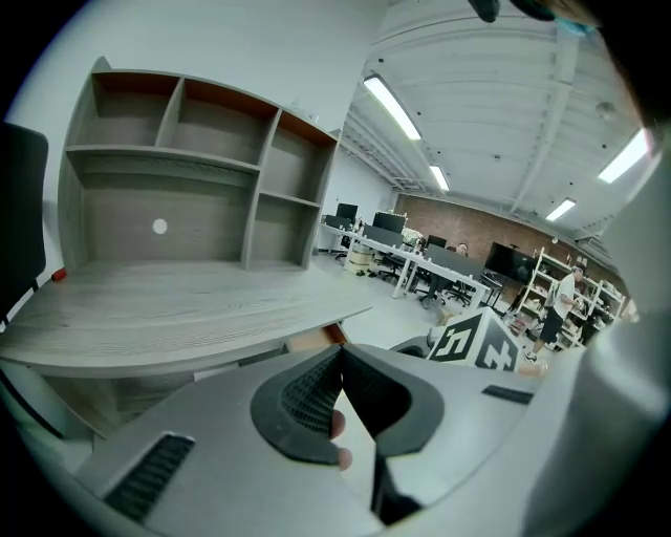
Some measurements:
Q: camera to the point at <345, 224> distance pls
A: I'd estimate 3.16 metres.
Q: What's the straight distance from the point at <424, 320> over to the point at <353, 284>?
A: Looks like 1.19 metres.
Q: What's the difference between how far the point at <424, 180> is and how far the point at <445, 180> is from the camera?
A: It's 0.82 metres farther away.
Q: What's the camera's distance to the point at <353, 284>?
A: 2.56 metres.
